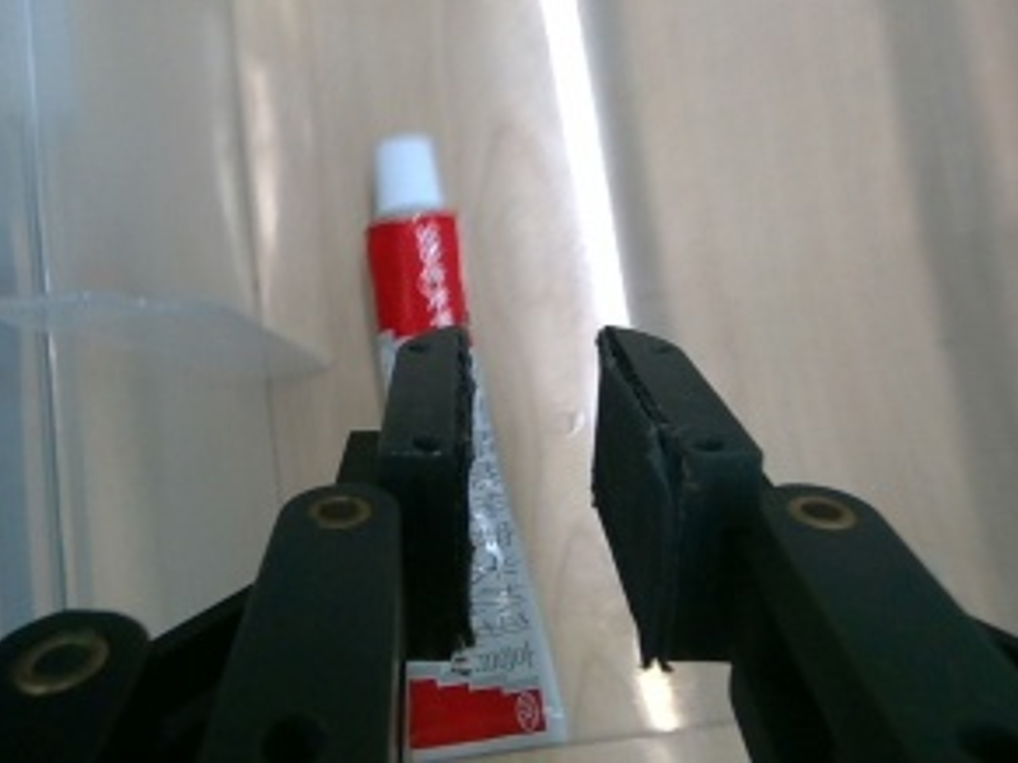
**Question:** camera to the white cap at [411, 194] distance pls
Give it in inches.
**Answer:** About 7.2 inches

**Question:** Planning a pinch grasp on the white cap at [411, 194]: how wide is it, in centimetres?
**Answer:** About 1.4 centimetres

